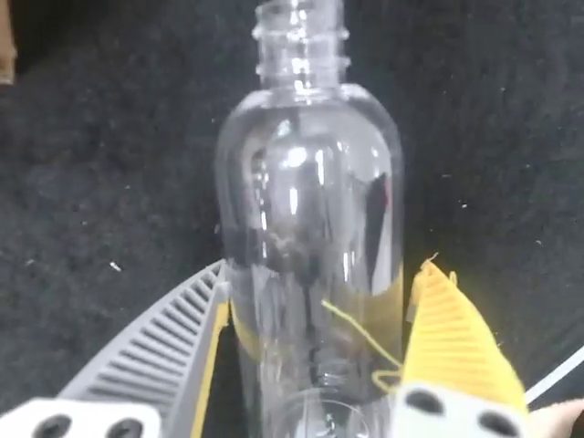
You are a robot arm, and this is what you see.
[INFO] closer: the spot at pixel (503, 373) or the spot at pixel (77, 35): spot at pixel (503, 373)
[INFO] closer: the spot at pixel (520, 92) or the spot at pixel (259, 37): spot at pixel (259, 37)
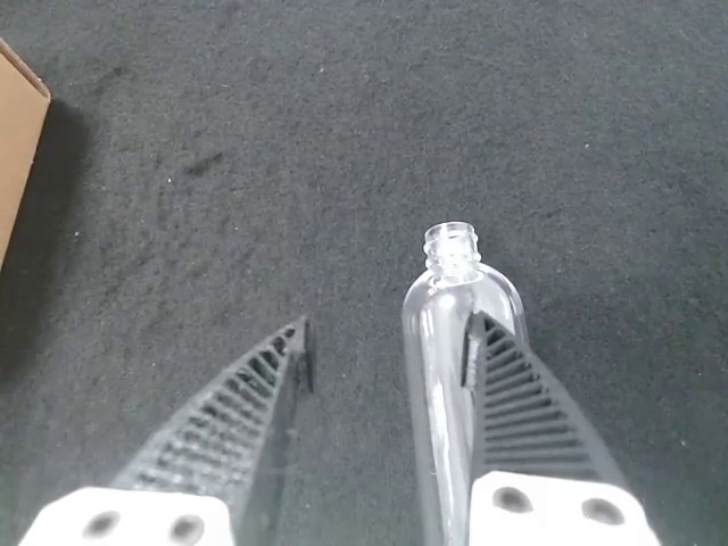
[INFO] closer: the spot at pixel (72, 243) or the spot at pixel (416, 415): spot at pixel (416, 415)
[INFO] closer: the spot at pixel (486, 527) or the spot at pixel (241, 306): spot at pixel (486, 527)
